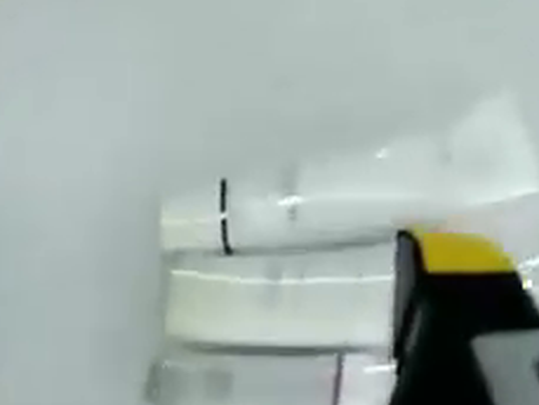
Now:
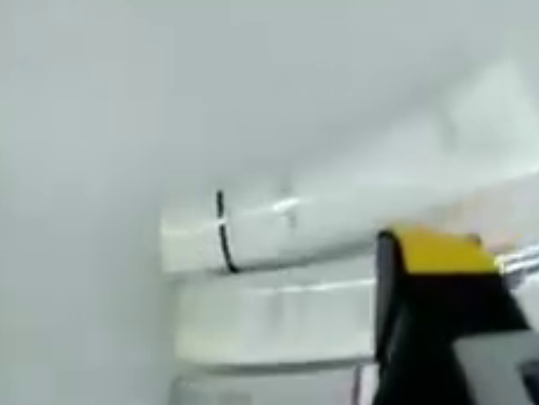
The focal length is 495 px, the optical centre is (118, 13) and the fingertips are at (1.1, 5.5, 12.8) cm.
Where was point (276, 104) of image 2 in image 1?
[276, 106]
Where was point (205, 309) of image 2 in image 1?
[200, 288]
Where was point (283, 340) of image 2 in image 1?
[278, 323]
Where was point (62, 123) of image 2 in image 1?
[59, 100]
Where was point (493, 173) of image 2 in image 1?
[481, 194]
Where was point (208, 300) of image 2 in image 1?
[203, 279]
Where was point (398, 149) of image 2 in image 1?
[398, 163]
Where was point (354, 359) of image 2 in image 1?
[342, 346]
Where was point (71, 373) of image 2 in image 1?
[54, 345]
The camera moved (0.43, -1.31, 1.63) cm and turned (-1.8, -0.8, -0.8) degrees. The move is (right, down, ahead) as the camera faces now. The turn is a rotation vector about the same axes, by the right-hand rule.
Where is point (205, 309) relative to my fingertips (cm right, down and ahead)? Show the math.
In image 1: (200, 288)
Lens distortion: too large to triangulate
Depth by eye ≈ 19.2 cm
Right of the camera ≈ 4.0 cm
Down from the camera ≈ 13.4 cm
From the fingertips = (right, down, depth) − fingertips = (4.0, 13.4, 19.2) − (1.1, 5.5, 12.8) = (2.9, 7.9, 6.4) cm
Would the fingertips close on that exact spot? no
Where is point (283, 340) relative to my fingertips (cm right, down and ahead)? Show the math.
In image 1: (278, 323)
Lens distortion: too large to triangulate
Depth by eye ≈ 16.2 cm
Right of the camera ≈ 6.8 cm
Down from the camera ≈ 13.4 cm
From the fingertips = (right, down, depth) − fingertips = (6.8, 13.4, 16.2) − (1.1, 5.5, 12.8) = (5.7, 7.9, 3.4) cm
Would the fingertips close on that exact spot? no
